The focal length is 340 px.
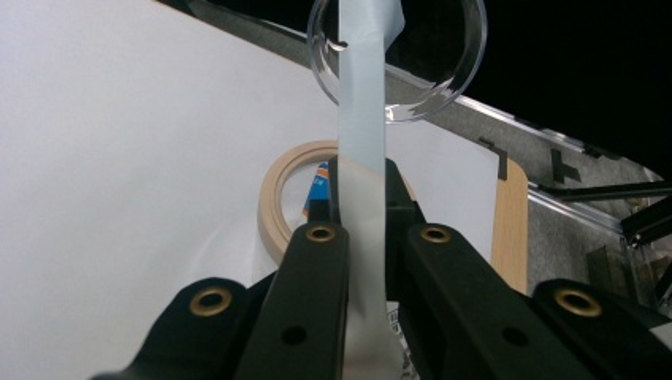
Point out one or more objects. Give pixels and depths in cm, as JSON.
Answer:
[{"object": "thin pale strip", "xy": [362, 159], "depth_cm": 8.8}]

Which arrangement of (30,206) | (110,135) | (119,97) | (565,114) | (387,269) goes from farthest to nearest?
(565,114) → (119,97) → (110,135) → (30,206) → (387,269)

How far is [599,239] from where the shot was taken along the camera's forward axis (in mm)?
1284

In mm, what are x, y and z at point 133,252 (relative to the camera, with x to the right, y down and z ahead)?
(-129, 41, 220)

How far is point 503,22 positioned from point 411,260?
1.224 m

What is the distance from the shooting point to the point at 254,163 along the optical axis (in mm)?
281

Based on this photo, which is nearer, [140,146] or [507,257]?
[140,146]

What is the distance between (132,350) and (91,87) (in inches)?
8.56

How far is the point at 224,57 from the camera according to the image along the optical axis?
1.124 feet

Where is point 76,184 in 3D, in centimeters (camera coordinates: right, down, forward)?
(-17.8, -0.3, 23.6)

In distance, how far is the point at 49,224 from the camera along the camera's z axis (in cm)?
21.7

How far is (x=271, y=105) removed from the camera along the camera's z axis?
0.322 m

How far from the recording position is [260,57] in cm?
35.6

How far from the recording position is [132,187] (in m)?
0.244

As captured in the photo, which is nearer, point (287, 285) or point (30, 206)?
point (287, 285)

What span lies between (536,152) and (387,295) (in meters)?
1.633

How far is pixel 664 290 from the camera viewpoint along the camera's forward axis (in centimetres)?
111.9

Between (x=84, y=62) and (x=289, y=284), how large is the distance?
0.339 meters
